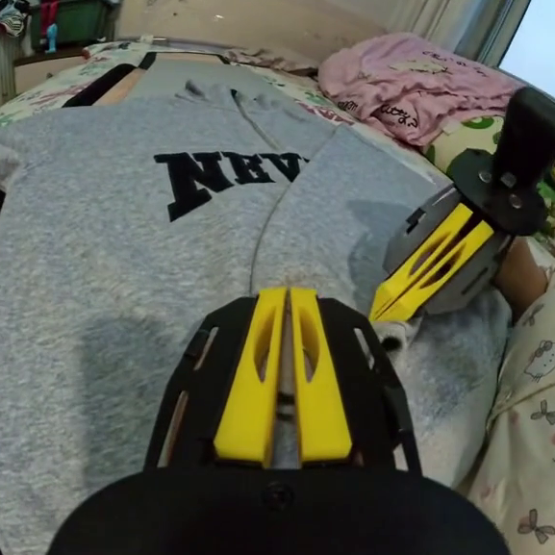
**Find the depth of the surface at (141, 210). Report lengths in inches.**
13.0

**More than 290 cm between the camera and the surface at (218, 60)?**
No.

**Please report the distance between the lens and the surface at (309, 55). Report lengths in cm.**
236.6

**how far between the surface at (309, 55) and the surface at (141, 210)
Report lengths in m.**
3.123

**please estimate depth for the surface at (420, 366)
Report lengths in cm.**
27.3

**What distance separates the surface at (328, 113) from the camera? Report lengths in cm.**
102.1

